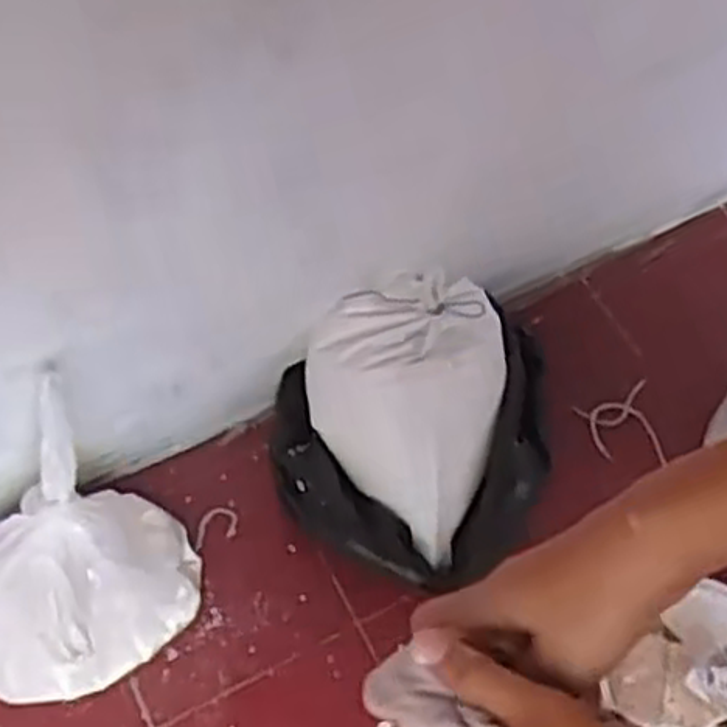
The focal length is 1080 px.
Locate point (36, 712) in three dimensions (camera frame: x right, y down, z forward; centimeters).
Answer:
(-29.2, 31.1, 98.3)

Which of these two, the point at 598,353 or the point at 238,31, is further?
the point at 598,353

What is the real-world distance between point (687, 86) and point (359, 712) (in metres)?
0.667

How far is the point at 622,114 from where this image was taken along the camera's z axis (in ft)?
3.392

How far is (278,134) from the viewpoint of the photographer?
31.22 inches

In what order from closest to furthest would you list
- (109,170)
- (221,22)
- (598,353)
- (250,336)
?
(221,22) → (109,170) → (250,336) → (598,353)

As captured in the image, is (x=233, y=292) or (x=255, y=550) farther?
(x=255, y=550)

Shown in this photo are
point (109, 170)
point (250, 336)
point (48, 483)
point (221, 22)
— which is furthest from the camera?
point (250, 336)

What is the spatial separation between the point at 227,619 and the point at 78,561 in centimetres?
16.3

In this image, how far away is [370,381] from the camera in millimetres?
1020

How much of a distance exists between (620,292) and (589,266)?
46 mm

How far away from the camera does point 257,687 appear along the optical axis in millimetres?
993

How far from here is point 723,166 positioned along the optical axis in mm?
1201

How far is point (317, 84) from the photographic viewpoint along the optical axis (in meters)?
0.772

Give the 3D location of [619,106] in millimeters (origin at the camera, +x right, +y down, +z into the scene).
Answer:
(244, -245, 1023)

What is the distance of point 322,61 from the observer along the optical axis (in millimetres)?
754

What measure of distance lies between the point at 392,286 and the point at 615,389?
27.5cm

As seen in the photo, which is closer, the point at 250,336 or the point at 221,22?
the point at 221,22

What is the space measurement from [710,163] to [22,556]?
817mm

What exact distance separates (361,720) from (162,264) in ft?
1.424

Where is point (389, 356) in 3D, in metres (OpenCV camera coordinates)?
(0.024, -0.007, 1.022)

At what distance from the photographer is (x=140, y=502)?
1014mm

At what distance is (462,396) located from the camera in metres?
1.035
